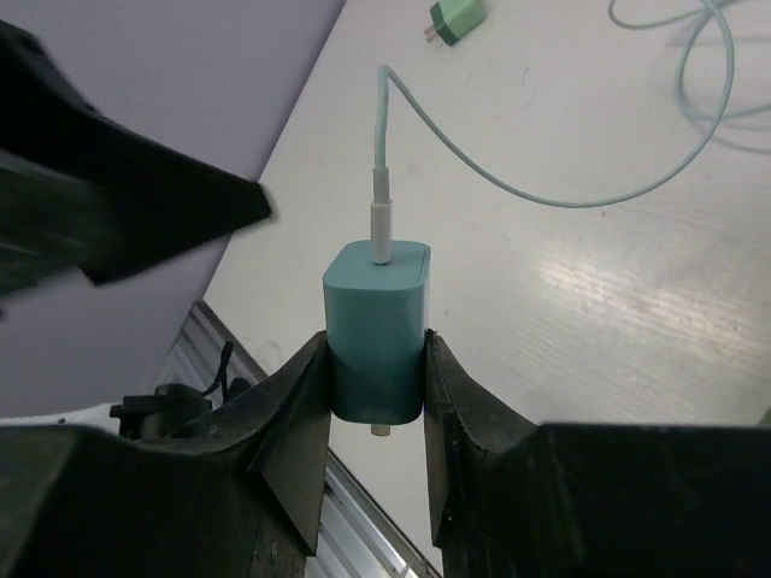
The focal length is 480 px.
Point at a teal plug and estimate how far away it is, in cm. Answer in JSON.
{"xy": [374, 301], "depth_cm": 12.1}
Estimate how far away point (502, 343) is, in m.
0.355
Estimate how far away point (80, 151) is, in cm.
16.4
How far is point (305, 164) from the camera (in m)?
0.615
